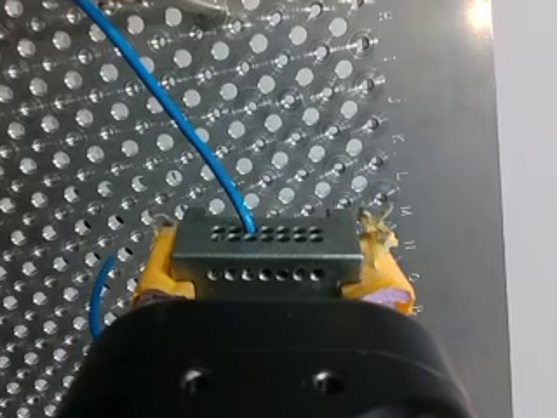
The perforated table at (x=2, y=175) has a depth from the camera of 30 centimetres.
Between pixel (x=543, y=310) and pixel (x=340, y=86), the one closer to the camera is pixel (x=340, y=86).
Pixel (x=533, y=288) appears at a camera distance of 34 centimetres.
